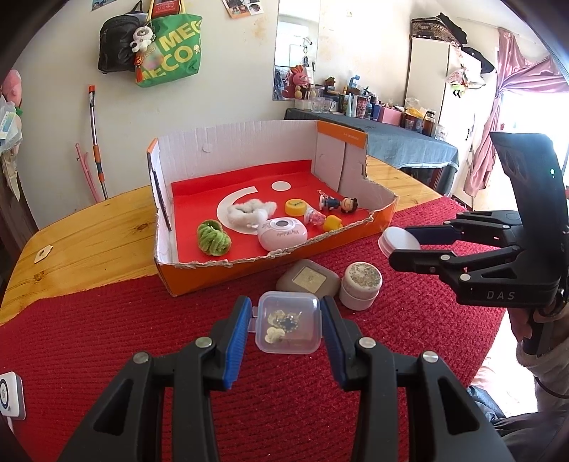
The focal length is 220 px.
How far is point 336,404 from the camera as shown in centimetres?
12.2

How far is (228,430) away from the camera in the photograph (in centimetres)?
10.4

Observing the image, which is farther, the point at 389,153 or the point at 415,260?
the point at 389,153

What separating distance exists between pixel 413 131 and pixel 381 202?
1.430 metres

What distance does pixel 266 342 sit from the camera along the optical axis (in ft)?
0.334

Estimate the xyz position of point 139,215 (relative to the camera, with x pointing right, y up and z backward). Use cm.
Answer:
(-23.8, 5.2, -29.7)

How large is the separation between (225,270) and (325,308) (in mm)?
100

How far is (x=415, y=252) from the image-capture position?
143 millimetres

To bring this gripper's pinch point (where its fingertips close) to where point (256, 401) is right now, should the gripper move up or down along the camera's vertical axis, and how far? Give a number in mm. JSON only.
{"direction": "down", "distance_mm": 72}

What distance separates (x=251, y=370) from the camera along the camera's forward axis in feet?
0.461

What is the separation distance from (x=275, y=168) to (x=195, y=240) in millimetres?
204

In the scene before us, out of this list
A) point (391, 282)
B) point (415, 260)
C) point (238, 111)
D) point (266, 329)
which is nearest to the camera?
point (266, 329)

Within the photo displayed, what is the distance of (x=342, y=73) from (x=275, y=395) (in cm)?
171.4

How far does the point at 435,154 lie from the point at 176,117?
1.584 m

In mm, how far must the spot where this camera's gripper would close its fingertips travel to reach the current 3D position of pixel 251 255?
103

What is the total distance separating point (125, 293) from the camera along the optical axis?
0.588ft

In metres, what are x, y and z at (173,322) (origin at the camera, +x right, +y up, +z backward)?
(-0.096, -0.066, -0.164)

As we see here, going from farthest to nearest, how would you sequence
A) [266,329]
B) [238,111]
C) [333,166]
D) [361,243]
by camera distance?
[238,111] → [333,166] → [361,243] → [266,329]

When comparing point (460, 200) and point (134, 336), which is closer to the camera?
point (134, 336)

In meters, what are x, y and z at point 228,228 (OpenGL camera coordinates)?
(-0.070, 0.023, -0.264)

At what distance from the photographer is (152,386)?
0.178ft

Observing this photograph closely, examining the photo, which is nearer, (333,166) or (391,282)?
(391,282)

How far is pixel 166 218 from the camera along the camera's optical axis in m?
0.251

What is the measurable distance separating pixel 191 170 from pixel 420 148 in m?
1.213

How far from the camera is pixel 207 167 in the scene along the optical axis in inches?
12.55

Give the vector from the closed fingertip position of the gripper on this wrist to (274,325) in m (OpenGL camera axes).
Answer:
(-0.005, -0.005, 0.026)

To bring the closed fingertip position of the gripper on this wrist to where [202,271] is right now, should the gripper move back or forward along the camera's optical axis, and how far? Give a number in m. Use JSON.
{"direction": "forward", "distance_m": 0.037}
